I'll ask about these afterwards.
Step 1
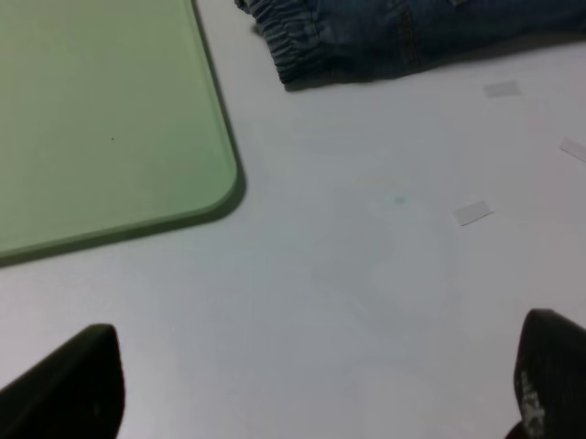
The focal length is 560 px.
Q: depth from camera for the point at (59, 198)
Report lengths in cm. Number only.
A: 39.0
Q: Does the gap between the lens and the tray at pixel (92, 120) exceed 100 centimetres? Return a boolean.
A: false
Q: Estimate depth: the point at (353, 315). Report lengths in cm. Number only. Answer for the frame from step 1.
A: 36.1
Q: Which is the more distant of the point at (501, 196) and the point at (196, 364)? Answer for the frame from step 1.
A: point at (501, 196)
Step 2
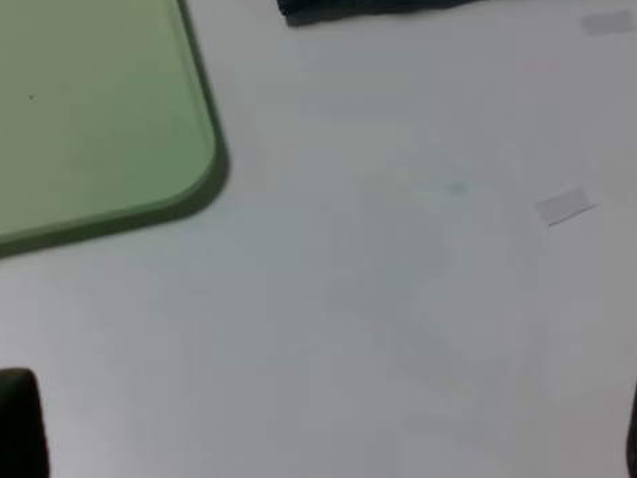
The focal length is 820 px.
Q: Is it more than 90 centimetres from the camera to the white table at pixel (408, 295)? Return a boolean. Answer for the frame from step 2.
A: false
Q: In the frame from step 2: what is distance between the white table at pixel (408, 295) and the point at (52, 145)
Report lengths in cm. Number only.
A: 18.6
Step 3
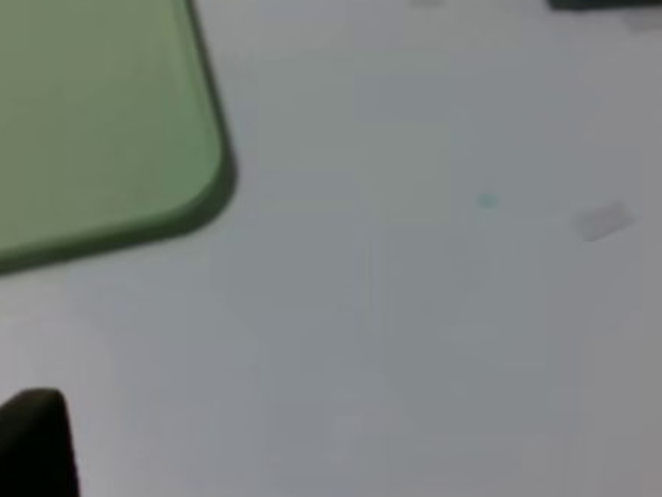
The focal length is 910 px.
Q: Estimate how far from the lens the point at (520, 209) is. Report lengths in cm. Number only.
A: 40.6
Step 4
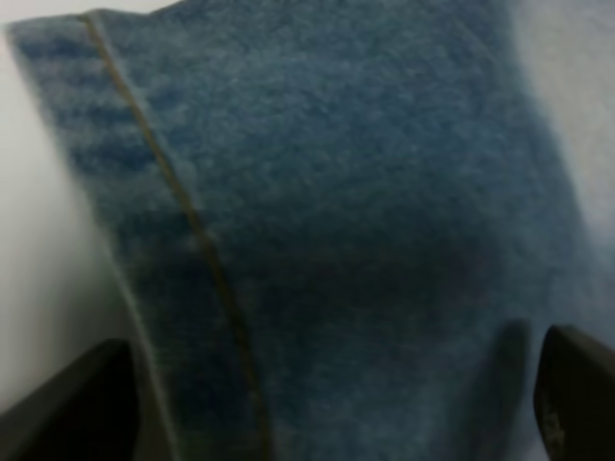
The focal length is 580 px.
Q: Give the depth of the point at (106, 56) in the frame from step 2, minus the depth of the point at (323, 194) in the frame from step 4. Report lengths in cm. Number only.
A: 31.2
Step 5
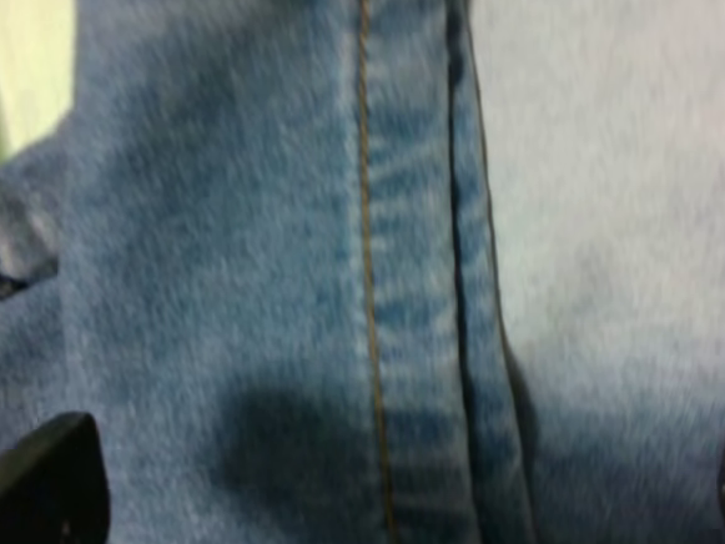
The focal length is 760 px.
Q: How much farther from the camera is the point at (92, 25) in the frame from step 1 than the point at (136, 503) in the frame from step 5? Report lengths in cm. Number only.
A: 32.2
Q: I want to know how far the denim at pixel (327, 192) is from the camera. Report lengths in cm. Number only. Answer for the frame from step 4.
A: 11.7
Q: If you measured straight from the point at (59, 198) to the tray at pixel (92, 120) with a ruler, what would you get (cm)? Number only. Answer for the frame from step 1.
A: 7.0
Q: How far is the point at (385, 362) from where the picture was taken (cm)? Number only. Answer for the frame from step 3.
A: 37.0
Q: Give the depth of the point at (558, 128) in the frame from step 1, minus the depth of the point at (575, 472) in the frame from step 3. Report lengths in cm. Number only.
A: 9.3
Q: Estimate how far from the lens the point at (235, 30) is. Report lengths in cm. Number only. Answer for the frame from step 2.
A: 45.1
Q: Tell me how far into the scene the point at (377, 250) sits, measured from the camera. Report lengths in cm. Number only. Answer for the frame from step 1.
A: 38.6
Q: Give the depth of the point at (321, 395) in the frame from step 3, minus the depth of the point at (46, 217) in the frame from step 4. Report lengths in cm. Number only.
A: 25.0
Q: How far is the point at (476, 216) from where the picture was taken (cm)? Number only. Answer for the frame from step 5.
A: 13.8
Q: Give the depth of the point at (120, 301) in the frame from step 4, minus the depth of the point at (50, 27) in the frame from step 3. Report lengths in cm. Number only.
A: -31.8
